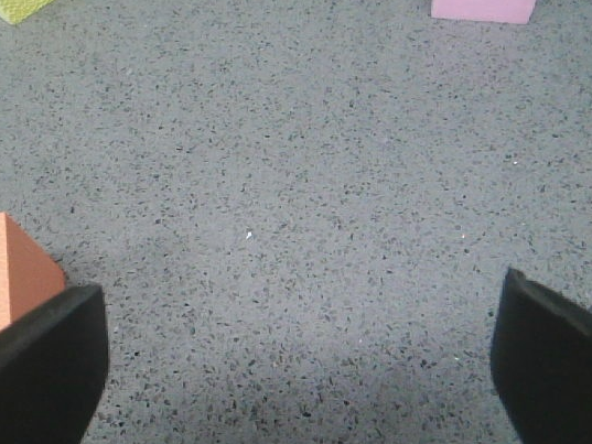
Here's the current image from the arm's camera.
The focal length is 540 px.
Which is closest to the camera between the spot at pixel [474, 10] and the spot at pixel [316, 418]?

spot at pixel [316, 418]

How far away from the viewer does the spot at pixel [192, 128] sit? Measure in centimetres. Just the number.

32.1

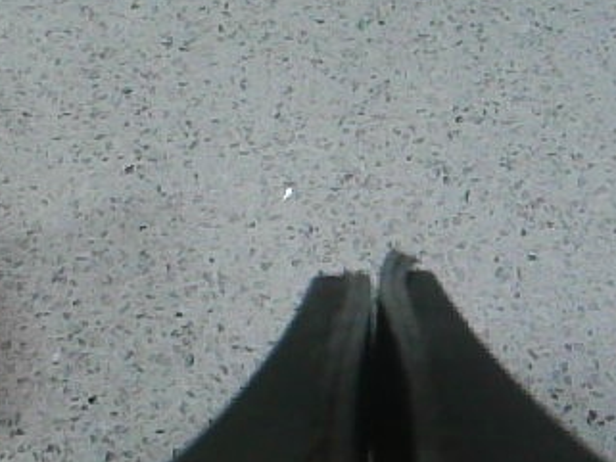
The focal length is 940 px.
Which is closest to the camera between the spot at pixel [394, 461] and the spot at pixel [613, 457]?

spot at pixel [394, 461]

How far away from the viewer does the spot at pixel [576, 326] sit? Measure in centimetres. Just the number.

25.8

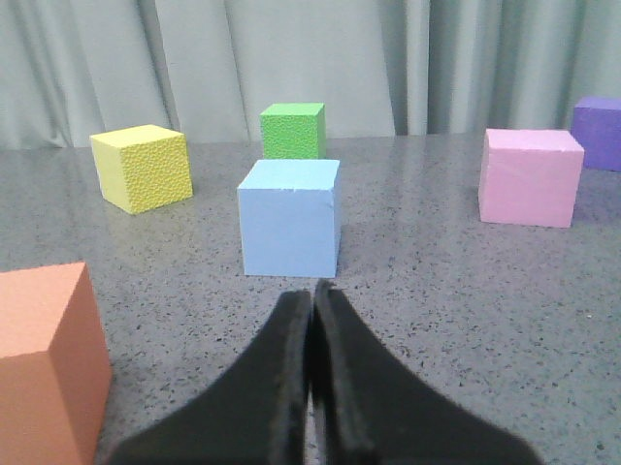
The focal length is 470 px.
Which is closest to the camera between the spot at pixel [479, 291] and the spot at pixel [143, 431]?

spot at pixel [143, 431]

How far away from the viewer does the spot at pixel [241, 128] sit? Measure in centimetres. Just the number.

63.1

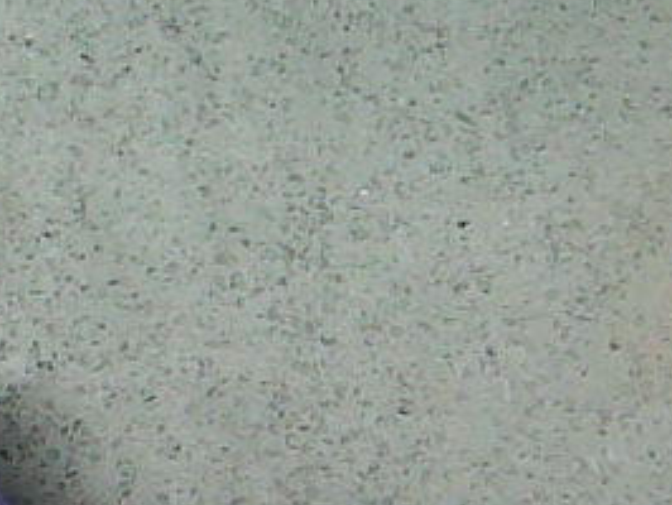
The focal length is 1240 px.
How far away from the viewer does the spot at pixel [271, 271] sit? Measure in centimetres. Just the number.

31.8

